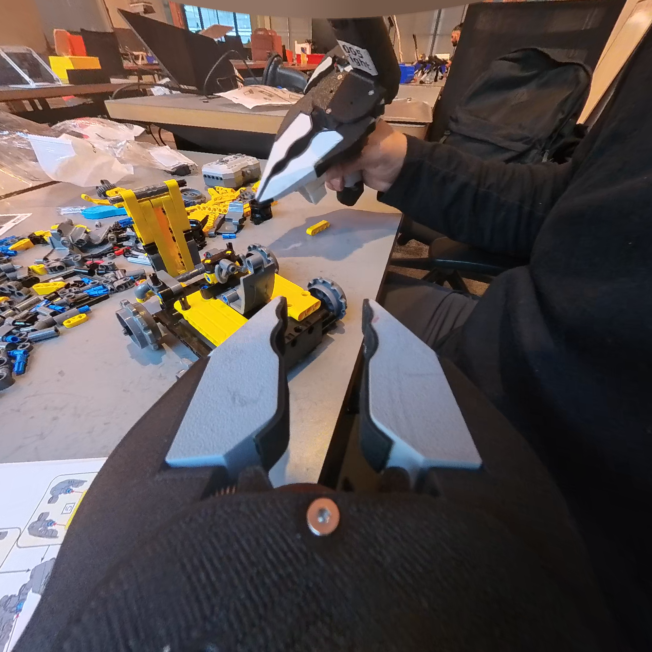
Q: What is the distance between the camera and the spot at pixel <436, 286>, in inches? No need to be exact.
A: 16
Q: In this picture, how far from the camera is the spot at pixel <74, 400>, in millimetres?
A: 174
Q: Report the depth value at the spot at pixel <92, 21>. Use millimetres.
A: 4225
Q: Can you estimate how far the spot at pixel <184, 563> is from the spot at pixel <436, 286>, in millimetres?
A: 432
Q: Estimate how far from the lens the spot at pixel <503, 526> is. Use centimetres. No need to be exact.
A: 5
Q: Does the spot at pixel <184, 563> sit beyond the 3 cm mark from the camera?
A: yes
